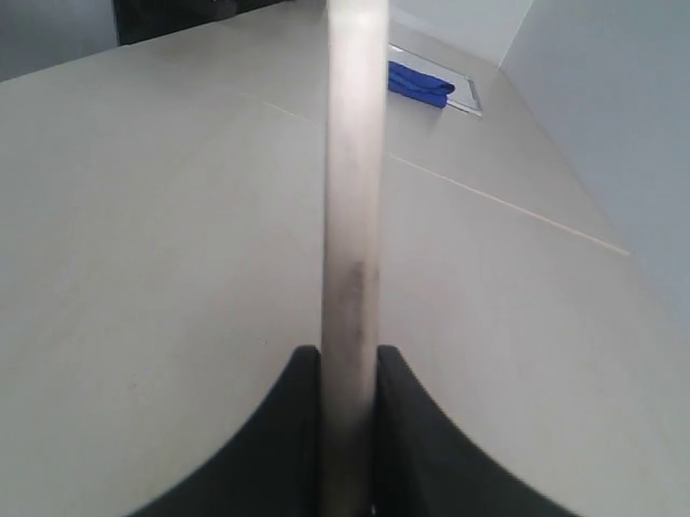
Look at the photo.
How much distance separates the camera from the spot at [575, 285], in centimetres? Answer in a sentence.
From the viewpoint of this photo, the spot at [575, 285] is 55.7 cm away.
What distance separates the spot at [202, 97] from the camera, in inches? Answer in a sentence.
Relative to the camera, the spot at [202, 97] sits at a depth of 24.5 in.
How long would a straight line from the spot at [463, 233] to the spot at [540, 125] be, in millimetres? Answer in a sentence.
distance from the spot at [463, 233] to the spot at [540, 125] is roughly 748 mm
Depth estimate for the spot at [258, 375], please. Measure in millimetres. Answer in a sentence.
Relative to the camera, the spot at [258, 375] sits at a depth of 303 mm.
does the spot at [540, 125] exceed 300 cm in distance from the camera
no
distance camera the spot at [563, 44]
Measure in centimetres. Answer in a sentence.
From the lens, the spot at [563, 44] is about 125.6 cm away.
